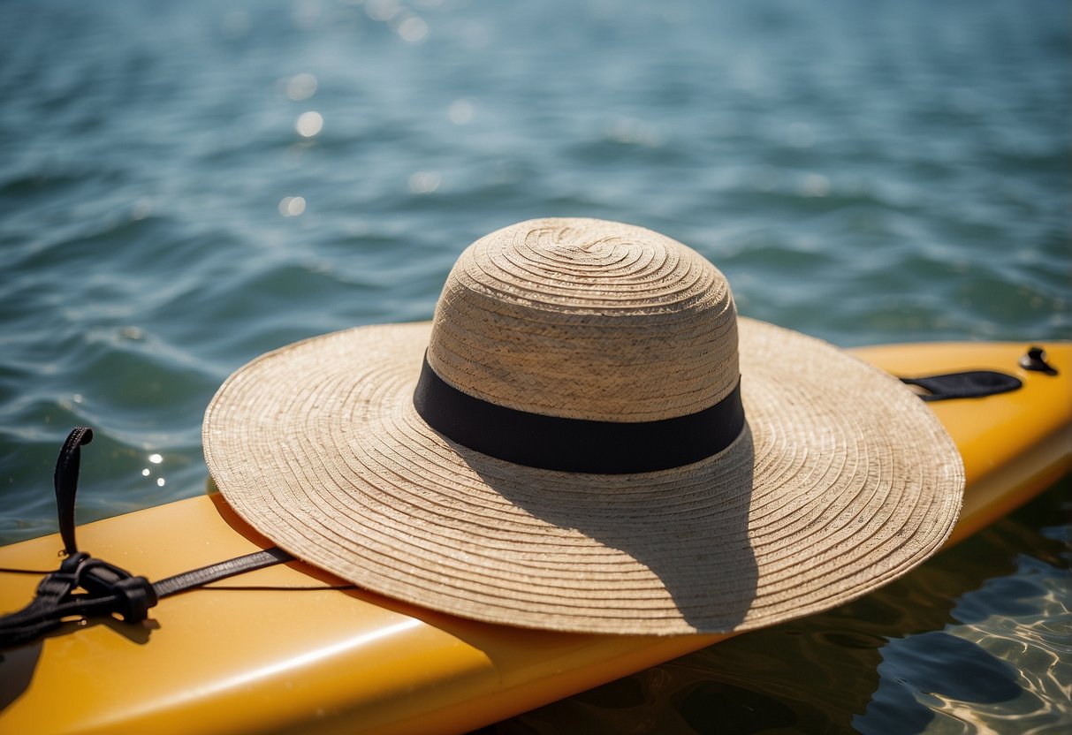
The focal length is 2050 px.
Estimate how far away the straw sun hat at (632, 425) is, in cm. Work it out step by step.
Edges: (202, 430), (967, 477)
Physical span ~ 38.6 cm
Apparent span = sqrt((967 - 202)**2 + (477 - 430)**2) = 766 px
Depth = focal length * physical span / apparent span = 2050 * 38.6 / 766 = 103.3 cm
